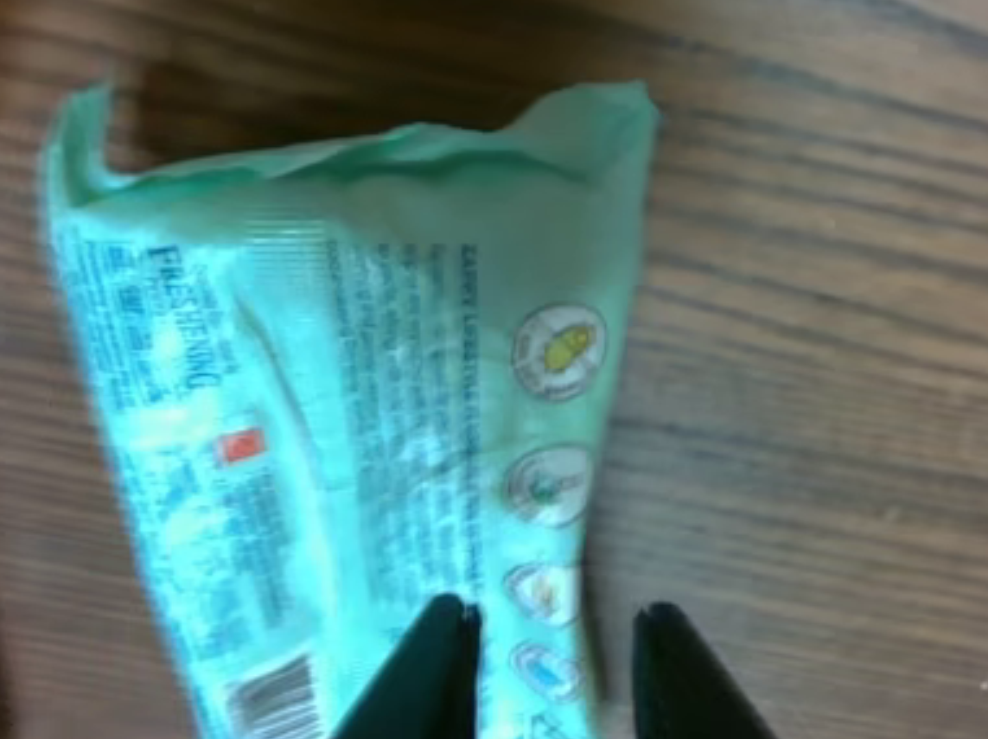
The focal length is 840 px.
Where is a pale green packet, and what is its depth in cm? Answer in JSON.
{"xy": [353, 296], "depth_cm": 9.8}
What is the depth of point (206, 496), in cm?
11.3
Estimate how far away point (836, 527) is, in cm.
14.5
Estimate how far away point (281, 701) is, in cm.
13.7
